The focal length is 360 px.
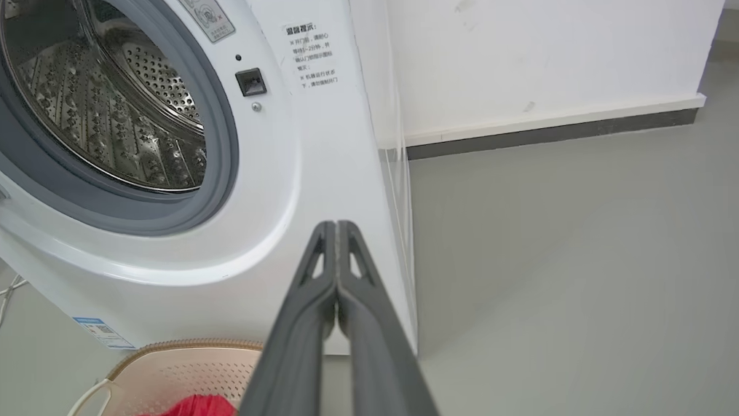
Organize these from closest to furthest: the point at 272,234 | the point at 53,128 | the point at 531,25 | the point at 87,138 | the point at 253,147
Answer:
the point at 253,147
the point at 272,234
the point at 53,128
the point at 87,138
the point at 531,25

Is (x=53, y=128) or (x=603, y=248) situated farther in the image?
(x=603, y=248)

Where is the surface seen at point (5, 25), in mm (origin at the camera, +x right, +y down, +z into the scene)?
(-436, -221, 367)

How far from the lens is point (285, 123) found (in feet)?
1.073

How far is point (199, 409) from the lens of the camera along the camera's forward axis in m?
0.504

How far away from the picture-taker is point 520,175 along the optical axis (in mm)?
891

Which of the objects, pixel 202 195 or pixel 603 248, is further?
pixel 603 248

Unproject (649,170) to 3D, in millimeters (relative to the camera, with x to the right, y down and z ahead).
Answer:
(600, -82, 814)

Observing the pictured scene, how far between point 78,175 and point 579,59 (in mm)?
991

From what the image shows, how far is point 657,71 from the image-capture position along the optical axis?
828 mm

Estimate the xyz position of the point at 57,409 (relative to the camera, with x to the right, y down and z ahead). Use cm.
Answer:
(-60.9, 39.8, 61.1)

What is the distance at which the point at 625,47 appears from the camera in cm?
80.1

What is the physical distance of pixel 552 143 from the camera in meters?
0.960

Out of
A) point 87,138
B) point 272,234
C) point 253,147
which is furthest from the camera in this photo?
point 87,138

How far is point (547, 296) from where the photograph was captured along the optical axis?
0.635 m

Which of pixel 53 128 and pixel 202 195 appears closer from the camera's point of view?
pixel 202 195

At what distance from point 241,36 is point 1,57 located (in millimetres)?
364

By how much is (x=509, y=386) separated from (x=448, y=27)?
2.344ft

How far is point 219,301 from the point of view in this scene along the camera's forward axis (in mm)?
501

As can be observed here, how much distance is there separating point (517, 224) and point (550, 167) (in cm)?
21.2

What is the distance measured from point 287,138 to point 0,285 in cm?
125.9

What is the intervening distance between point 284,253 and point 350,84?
0.722 feet

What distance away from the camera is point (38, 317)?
823 mm
